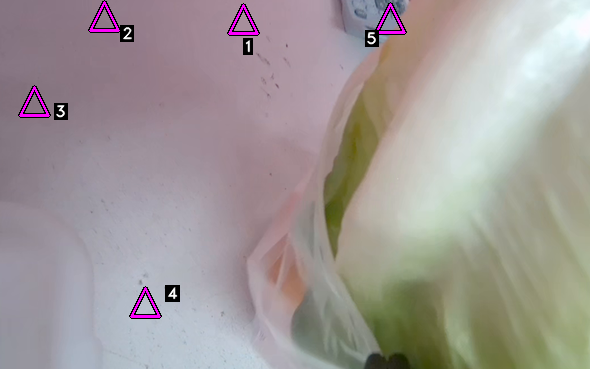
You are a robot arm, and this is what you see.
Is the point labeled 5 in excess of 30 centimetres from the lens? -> yes
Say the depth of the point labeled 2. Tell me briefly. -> Measured from the camera, the point labeled 2 is 37.1 centimetres away.
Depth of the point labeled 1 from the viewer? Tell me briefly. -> Measured from the camera, the point labeled 1 is 43.0 centimetres away.
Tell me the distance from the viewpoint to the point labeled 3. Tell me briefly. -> The depth of the point labeled 3 is 32.9 centimetres.
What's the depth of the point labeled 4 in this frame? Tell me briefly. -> The distance from the camera to the point labeled 4 is 31.2 centimetres.
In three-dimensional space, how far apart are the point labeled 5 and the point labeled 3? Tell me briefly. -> The point labeled 3 lies at a distance from the point labeled 5 of about 39.6 centimetres.
